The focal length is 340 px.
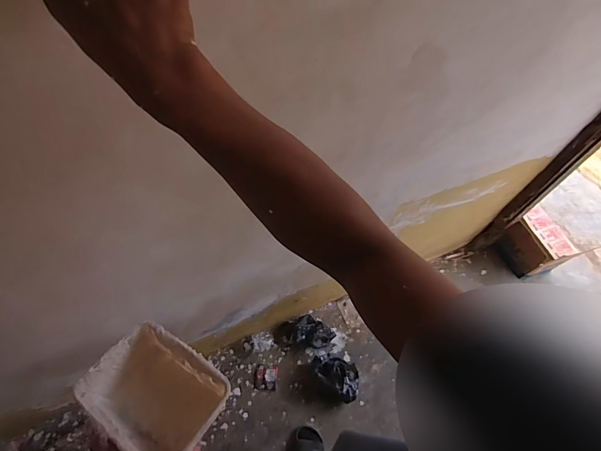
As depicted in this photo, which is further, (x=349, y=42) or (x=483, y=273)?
(x=483, y=273)

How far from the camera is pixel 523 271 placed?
1.582 m

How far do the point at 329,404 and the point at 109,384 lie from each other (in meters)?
1.033

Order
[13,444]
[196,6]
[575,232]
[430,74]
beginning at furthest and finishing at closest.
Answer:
[575,232] → [13,444] → [430,74] → [196,6]

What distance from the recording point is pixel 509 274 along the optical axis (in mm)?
1602

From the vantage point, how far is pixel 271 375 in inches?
53.46

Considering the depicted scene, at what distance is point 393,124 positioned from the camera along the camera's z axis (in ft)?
2.111

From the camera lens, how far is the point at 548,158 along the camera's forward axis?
113.0cm

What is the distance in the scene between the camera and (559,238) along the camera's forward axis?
1565 millimetres

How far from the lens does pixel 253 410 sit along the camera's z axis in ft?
4.246

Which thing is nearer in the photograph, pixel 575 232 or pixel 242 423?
pixel 242 423

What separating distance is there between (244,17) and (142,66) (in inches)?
7.34

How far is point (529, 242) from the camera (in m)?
1.538

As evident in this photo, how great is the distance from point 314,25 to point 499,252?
1511 millimetres

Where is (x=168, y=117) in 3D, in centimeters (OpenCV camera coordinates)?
(-9.8, -8.0, 25.3)

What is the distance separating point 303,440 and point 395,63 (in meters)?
1.227

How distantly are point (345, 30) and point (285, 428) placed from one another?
129.5 centimetres

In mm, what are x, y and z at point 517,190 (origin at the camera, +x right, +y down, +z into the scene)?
(795, -128, 1254)

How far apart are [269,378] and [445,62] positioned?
1.229 m

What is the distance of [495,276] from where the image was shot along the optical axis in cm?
161.5

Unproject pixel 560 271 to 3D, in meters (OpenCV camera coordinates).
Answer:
(1.279, 0.227, 1.686)

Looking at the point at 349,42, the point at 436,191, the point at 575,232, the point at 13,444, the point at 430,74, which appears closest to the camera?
the point at 349,42

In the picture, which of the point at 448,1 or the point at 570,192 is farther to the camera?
the point at 570,192
